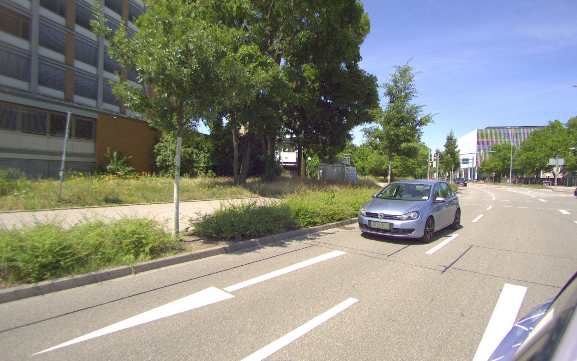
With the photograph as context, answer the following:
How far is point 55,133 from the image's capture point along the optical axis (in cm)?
1833

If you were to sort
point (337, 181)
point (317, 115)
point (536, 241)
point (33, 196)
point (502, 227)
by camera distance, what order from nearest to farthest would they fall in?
point (536, 241) < point (502, 227) < point (33, 196) < point (317, 115) < point (337, 181)

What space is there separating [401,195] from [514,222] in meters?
4.59

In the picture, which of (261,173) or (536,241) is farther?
(261,173)

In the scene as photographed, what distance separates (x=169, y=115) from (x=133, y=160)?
760 inches

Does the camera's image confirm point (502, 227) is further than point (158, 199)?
No

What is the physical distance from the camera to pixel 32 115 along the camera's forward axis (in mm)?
17004

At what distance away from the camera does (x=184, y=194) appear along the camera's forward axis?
528 inches

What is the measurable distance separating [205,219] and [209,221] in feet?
0.81

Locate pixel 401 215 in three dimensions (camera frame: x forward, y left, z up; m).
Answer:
(6.99, -2.75, -0.86)

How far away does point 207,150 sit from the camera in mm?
28867

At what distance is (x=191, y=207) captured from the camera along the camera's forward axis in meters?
11.0

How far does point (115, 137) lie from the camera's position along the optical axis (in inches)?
858

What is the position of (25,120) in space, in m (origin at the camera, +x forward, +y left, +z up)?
(16.76, 14.53, 3.07)

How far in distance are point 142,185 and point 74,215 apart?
5.83m

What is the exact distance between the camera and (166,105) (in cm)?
582

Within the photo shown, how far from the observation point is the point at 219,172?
30494 mm

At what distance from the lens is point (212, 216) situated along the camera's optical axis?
720 centimetres

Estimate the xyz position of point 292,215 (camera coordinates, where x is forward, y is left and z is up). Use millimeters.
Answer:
(8618, -226, -1069)

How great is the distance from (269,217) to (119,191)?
808 centimetres

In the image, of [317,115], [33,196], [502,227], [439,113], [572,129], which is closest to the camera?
[502,227]

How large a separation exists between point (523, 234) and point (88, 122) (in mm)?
23730

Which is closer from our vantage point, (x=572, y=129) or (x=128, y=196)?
(x=128, y=196)
